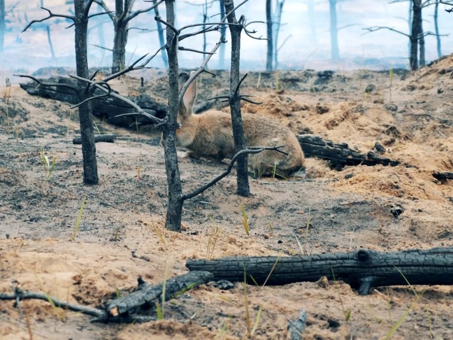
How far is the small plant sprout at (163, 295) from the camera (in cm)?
287.8
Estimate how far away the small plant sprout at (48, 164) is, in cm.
635.7
